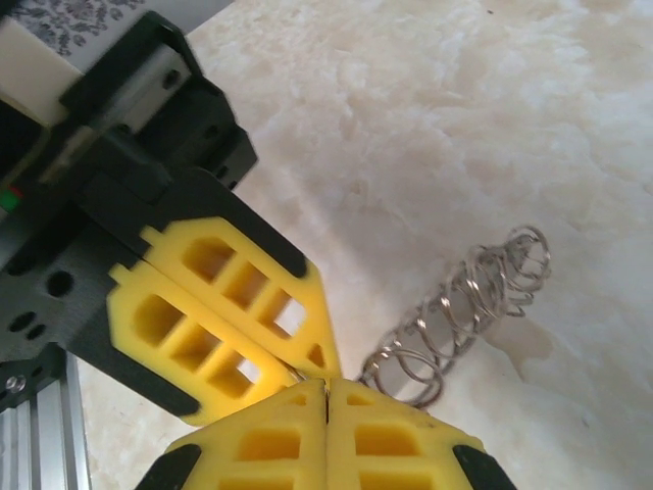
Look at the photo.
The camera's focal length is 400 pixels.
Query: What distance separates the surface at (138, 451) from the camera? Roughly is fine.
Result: 0.26 meters
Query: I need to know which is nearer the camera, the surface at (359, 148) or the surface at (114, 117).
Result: the surface at (114, 117)
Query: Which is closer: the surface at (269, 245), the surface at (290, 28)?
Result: the surface at (269, 245)
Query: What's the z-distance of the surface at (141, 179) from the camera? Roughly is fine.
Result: 0.09 meters
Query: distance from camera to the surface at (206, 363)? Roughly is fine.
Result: 0.10 meters
